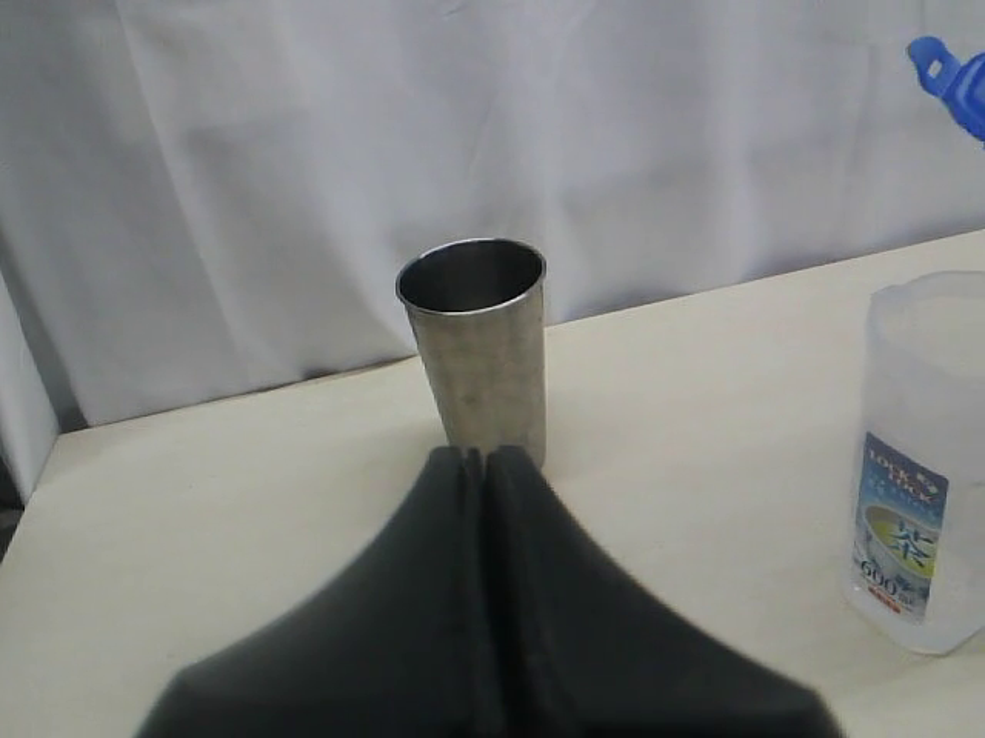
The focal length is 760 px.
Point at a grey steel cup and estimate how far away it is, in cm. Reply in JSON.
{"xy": [470, 295], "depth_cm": 51.1}
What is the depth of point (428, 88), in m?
0.53
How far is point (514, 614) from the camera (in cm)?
7.2
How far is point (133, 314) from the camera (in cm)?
57.7
